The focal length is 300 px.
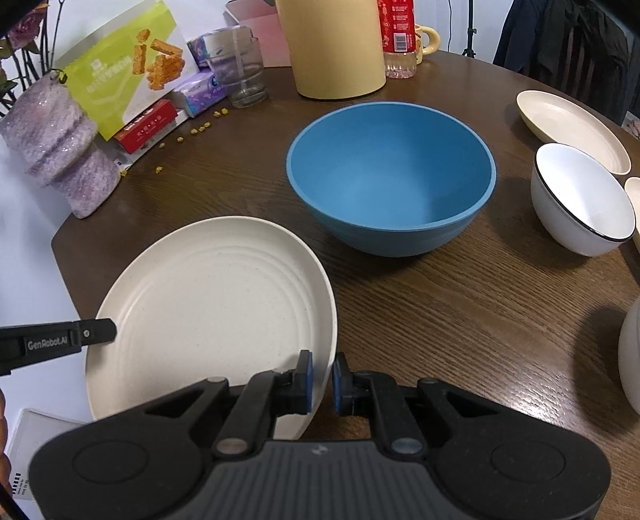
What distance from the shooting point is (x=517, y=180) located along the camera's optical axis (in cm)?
25.1

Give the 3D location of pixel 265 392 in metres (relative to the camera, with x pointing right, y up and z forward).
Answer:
(-0.017, -0.031, 0.085)

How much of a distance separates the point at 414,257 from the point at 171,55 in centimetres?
51.6

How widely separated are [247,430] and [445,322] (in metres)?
0.175

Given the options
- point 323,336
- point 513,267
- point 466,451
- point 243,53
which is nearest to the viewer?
point 466,451

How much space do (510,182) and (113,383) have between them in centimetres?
40.2

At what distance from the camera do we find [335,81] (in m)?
0.340

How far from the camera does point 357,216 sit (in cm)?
24.7

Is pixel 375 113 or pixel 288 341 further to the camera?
pixel 375 113

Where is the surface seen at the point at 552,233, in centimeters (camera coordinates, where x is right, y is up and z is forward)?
(19.5, 4.6, 19.1)

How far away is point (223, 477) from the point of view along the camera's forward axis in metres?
0.045

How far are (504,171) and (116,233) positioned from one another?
0.477m

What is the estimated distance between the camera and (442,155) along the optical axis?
220 millimetres

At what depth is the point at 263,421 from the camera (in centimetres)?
6.9

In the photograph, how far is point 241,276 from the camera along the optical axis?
0.637 ft

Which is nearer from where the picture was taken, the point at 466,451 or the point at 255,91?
the point at 466,451

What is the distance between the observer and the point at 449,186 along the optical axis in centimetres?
22.5

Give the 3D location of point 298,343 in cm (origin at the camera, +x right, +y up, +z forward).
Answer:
(-1.3, -3.1, 16.7)

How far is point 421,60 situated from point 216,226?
1.681ft

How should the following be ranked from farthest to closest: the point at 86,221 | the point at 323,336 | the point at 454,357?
the point at 86,221
the point at 454,357
the point at 323,336

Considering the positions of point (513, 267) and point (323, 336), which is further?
point (513, 267)

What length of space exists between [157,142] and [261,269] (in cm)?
41.8

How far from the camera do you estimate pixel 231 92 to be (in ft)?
1.281
